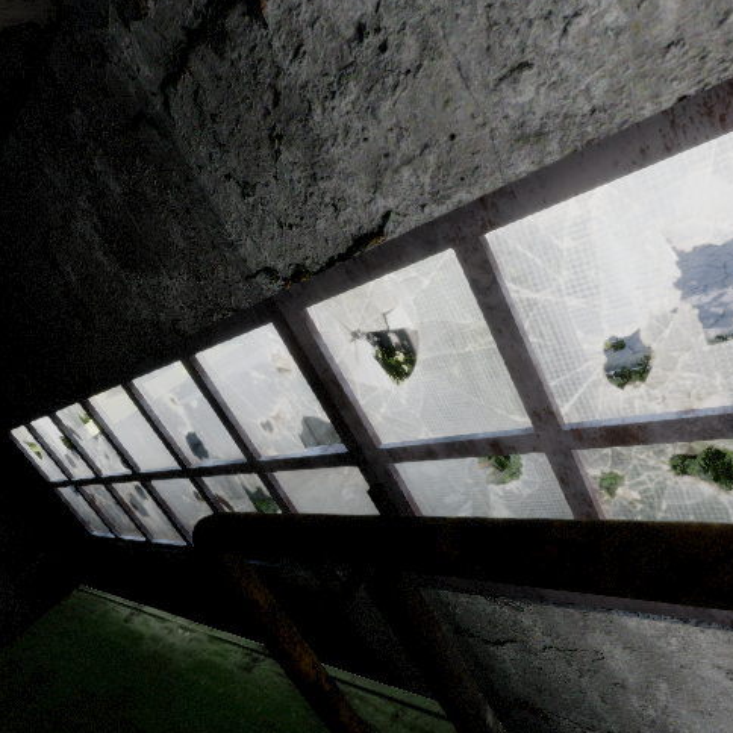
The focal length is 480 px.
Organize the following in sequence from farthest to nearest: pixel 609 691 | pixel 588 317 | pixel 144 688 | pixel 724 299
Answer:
pixel 588 317
pixel 724 299
pixel 144 688
pixel 609 691

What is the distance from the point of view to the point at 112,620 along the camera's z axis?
5.07 m

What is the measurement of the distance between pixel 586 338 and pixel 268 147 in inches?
489

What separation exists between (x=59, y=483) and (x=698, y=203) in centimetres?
2303

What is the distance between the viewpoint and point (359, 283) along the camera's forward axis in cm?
264

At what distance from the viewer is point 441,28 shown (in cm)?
175

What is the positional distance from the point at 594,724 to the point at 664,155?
390 cm

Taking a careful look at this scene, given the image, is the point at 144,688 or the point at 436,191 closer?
the point at 436,191

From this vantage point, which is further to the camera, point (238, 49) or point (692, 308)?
point (692, 308)

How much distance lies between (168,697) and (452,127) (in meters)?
4.06

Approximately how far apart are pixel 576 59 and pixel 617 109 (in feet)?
0.70

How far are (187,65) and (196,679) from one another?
12.8ft

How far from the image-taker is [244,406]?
12999 millimetres

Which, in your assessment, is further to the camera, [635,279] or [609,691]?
[635,279]

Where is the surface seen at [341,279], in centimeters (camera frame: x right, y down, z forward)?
(-13, -48, 270)

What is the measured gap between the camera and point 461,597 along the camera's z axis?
3.55m

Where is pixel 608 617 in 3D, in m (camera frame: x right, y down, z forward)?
(1.46, 1.50, 2.78)

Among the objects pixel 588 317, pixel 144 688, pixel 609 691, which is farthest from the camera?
pixel 588 317

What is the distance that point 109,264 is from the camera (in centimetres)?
391

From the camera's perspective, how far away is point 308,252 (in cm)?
268

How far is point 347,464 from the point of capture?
3568mm

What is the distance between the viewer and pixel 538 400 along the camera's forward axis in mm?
2350

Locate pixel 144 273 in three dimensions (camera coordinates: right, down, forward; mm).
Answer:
(-1596, -681, 3705)
